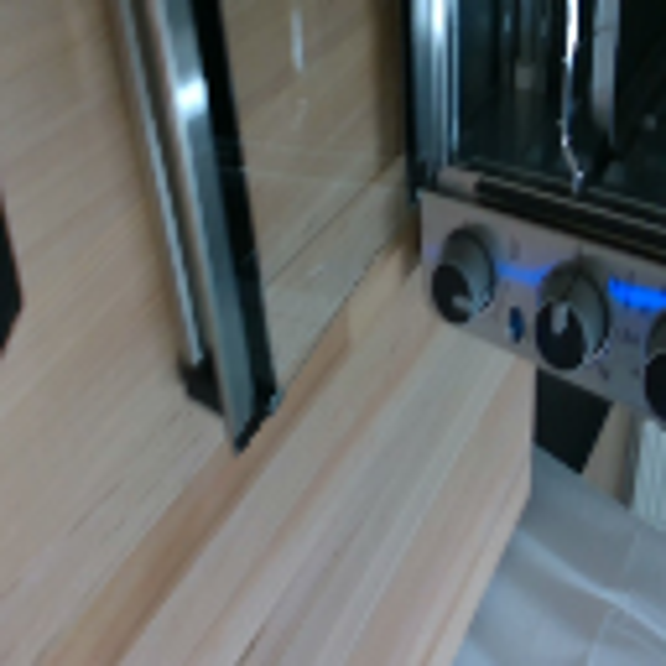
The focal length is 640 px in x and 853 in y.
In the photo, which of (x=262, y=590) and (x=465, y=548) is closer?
(x=262, y=590)

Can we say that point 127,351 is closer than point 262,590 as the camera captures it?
Yes

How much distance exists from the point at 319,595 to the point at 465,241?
0.645 feet

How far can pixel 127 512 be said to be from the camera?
0.903 feet

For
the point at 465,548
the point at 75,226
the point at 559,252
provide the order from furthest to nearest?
the point at 465,548 → the point at 559,252 → the point at 75,226

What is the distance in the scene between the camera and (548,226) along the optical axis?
35.4cm

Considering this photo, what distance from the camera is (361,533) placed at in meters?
0.458

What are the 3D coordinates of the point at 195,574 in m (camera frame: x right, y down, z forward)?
(-0.068, 0.090, 0.318)

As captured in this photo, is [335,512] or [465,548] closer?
[335,512]

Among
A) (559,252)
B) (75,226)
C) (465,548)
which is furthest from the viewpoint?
(465,548)

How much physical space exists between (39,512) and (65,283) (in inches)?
2.59

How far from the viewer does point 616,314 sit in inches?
13.52

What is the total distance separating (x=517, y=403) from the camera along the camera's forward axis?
68.3 centimetres

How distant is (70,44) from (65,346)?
79 mm

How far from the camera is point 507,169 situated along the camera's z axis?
37.2 cm

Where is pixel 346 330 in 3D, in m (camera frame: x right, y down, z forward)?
(0.007, 0.000, 0.390)

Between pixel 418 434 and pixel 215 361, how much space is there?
0.282 metres

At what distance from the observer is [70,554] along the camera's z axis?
25.7 centimetres

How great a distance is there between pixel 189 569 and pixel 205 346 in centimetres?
9.3

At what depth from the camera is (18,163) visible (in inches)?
8.21

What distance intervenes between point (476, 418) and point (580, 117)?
0.291 metres

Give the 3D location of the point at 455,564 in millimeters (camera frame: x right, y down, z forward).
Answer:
(118, 170, 629)

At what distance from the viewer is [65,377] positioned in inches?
9.43
